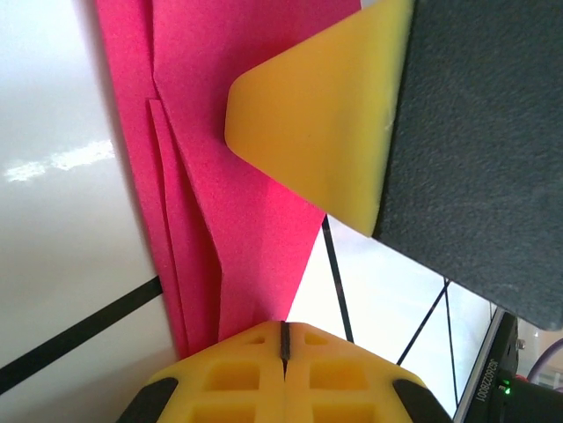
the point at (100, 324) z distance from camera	0.065 m
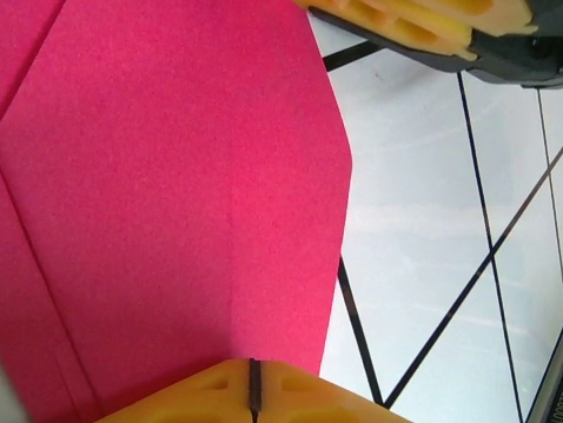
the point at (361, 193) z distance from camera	0.133 m
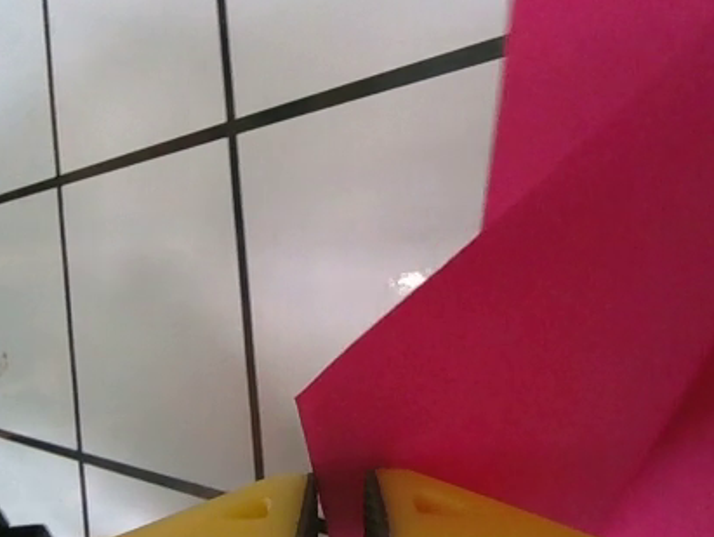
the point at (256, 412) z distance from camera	0.179 m
